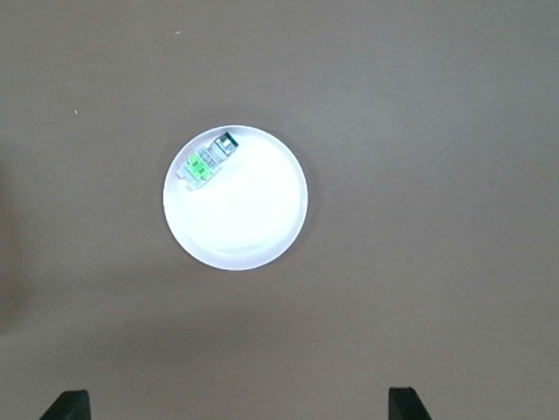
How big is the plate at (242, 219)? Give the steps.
Physical size ≈ 18.5 cm
Opposite edges: (235, 126), (235, 270)
Size in the image = 270 − 126 = 144 px
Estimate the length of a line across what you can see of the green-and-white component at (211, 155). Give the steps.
Physical size ≈ 7.9 cm
Opposite edges: (186, 181), (231, 136)
Size in the image = √((231 − 186)² + (181 − 136)²) = 64 px
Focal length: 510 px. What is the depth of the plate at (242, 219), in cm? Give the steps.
Depth = focal length × physical size ÷ size in the image = 510 × 18.5 ÷ 144 = 65.5 cm
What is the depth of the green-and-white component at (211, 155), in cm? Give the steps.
Depth = focal length × physical size ÷ size in the image = 510 × 7.9 ÷ 64 = 63.0 cm
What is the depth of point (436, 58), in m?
0.650
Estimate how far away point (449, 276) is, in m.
0.669
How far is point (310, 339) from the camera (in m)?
0.677
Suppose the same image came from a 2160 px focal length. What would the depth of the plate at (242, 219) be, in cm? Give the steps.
Depth = focal length × physical size ÷ size in the image = 2160 × 18.5 ÷ 144 = 277.5 cm
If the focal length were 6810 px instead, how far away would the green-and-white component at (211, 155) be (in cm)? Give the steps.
Depth = focal length × physical size ÷ size in the image = 6810 × 7.9 ÷ 64 = 840.6 cm
